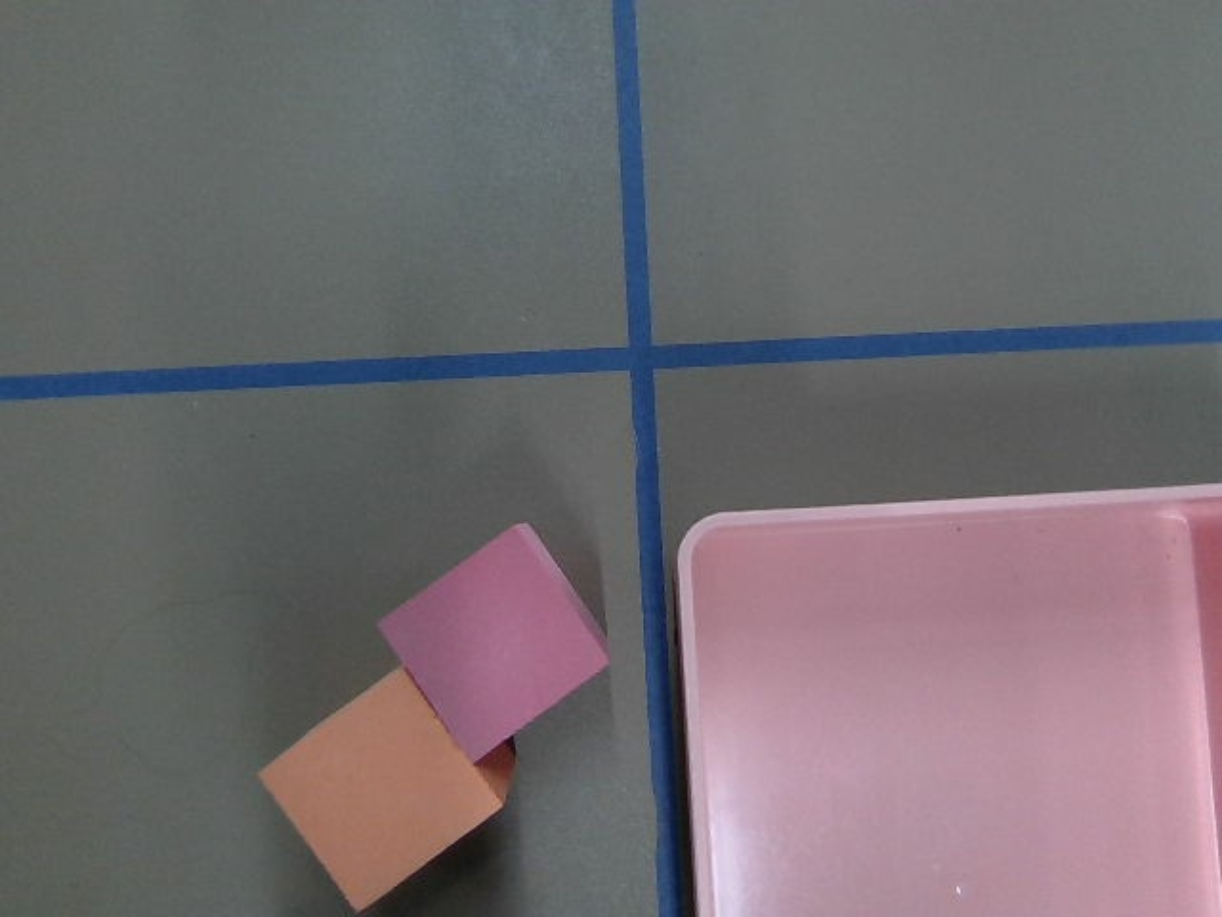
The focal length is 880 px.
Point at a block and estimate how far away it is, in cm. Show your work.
Position in the image: (499, 639)
Endpoints: (424, 692), (571, 589)
Size in the image = √((571 - 424)² + (692 - 589)²) = 179 px
True size ≈ 6.0 cm
Distance from the camera = focal length × true size / size in the image = 880 × 6.0 / 179 = 29.5 cm
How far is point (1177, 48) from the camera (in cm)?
39.7
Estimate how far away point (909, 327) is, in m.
0.385
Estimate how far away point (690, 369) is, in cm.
37.7
